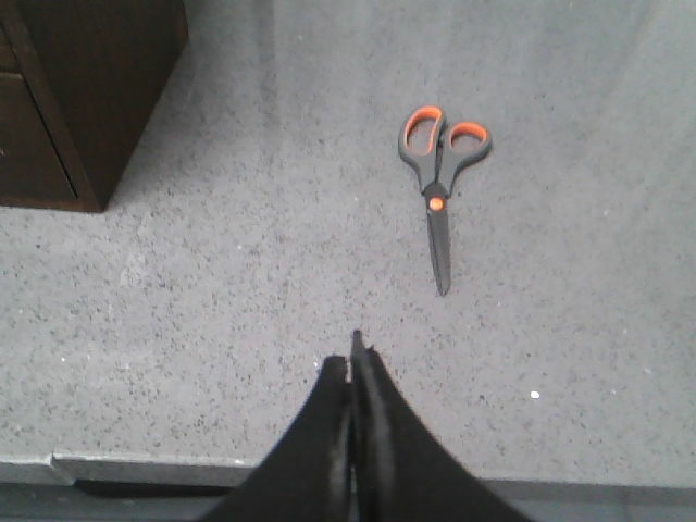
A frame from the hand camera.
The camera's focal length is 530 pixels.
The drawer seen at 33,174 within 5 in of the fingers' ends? Nope.
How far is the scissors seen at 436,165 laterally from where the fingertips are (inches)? It's 2.7 in right.
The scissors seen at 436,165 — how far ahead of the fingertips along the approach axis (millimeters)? 335 mm or so.
